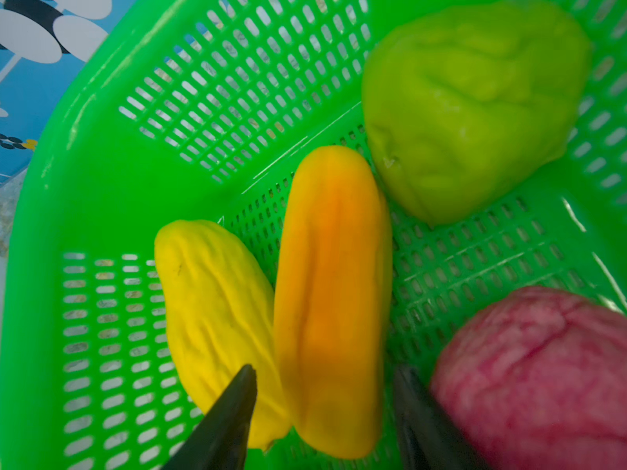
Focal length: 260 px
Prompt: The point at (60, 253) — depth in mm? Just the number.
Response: 136

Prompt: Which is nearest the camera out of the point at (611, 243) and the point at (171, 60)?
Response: point at (611, 243)

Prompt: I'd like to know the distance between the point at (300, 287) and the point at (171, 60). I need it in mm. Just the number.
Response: 117

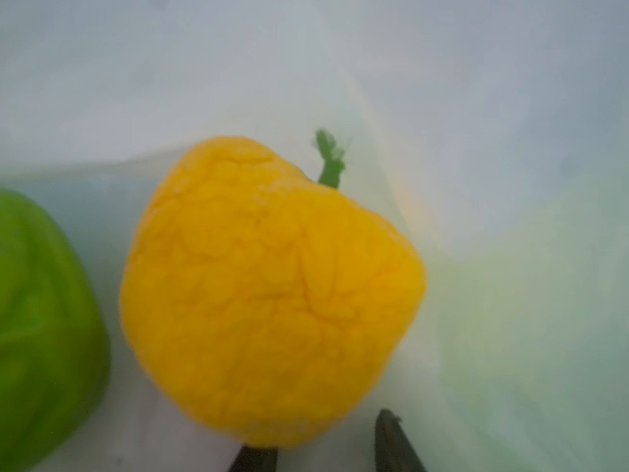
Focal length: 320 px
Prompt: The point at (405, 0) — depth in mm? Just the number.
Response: 167

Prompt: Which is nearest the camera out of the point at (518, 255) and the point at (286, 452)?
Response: point at (286, 452)

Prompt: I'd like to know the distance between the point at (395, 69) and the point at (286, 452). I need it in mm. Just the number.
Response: 155

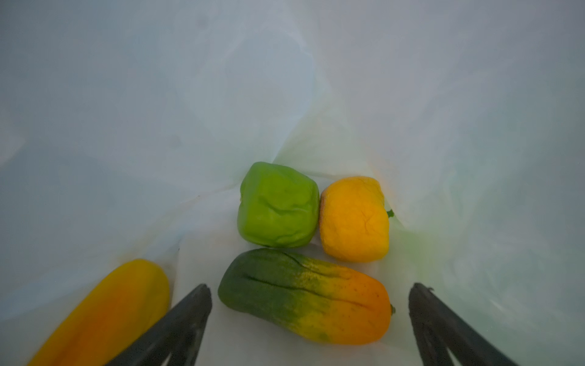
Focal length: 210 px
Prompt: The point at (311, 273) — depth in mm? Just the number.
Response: 139

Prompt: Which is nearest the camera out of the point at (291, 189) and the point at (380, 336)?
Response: point at (380, 336)

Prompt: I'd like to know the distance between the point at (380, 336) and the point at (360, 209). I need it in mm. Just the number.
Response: 78

